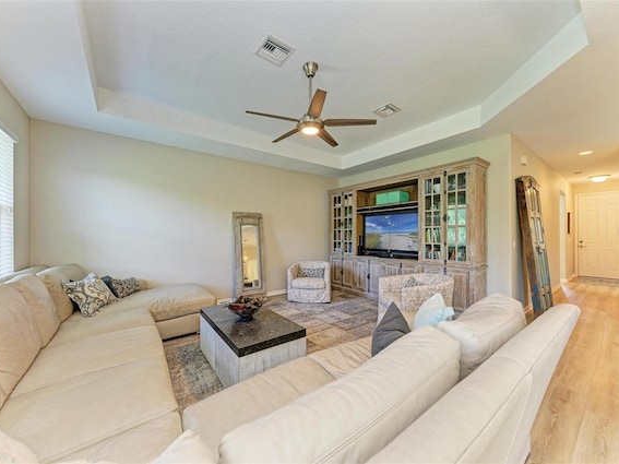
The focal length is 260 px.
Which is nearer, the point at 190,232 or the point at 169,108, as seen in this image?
the point at 169,108

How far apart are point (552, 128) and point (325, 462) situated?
443cm

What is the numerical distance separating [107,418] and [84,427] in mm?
76

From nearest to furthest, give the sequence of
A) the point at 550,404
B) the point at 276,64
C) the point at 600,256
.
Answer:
the point at 550,404, the point at 276,64, the point at 600,256

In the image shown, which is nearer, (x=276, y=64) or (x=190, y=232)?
(x=276, y=64)

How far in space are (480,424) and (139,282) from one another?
406 cm

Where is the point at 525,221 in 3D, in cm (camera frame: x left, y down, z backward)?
(-299, -15, -361)

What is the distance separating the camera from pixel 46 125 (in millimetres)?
3132

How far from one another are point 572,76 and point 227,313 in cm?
376

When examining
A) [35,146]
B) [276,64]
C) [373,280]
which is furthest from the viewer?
[373,280]

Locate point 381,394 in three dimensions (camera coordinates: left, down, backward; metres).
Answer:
(-0.21, 0.47, -0.76)

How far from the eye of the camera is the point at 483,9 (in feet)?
6.23

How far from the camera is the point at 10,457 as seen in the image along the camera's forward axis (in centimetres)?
62

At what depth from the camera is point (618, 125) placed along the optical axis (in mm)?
3204

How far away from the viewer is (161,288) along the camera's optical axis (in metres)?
3.40

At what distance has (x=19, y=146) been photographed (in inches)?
108

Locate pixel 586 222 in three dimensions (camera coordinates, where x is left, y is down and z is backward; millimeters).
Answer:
(-7015, -251, -6633)

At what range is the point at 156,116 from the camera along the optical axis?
127 inches

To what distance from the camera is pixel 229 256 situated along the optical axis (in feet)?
14.8

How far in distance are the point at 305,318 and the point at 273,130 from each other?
9.41 ft

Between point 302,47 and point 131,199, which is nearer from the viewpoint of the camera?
point 302,47

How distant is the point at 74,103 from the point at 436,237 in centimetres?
483

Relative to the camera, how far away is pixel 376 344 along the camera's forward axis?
1.45 meters
